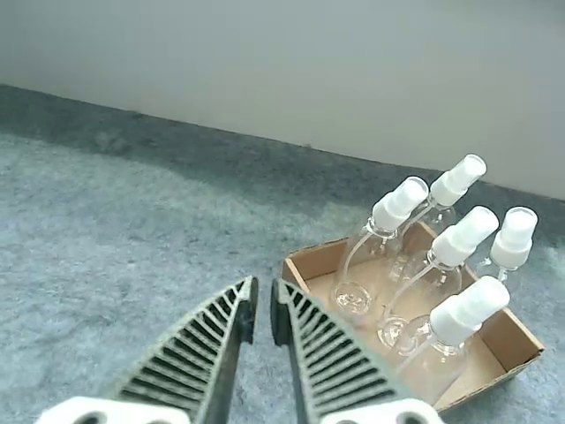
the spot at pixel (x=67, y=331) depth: 306mm
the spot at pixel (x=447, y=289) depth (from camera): 285mm
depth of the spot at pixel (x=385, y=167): 525mm
